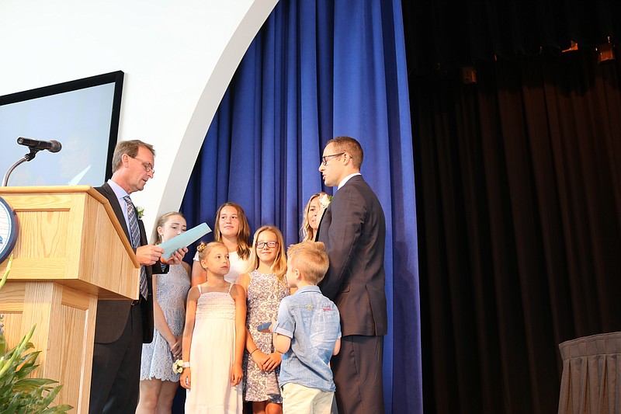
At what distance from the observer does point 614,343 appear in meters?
1.78

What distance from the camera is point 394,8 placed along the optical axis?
410 centimetres

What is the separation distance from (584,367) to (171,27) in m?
3.52

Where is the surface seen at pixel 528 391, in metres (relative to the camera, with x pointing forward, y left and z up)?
(3.85, -1.41, -1.20)

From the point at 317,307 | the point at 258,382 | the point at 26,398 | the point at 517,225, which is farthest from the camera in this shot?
the point at 517,225

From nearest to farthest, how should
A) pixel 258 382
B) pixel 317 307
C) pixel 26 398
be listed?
1. pixel 26 398
2. pixel 317 307
3. pixel 258 382

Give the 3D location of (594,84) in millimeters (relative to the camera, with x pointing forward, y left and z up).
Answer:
(4117, -1970, 849)

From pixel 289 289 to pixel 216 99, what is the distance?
4.76ft

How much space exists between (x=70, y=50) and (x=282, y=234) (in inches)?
86.8

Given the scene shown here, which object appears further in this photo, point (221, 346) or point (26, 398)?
point (221, 346)

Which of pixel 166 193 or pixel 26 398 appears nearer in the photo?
pixel 26 398

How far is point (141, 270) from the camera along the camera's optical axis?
277 centimetres

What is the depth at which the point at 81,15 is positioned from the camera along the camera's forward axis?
4656 millimetres

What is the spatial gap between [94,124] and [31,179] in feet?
2.08

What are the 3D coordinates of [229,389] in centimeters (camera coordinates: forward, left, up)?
(337, 46, -103)

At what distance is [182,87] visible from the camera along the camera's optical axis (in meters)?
4.09

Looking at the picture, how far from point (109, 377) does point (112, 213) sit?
108 cm

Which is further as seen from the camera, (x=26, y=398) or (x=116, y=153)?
(x=116, y=153)

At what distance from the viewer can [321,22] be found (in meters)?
4.41

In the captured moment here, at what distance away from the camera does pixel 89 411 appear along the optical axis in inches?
94.7

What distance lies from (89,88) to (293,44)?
1.54 metres

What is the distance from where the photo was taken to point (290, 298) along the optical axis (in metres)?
2.78

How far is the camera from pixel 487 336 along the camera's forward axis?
3963 mm
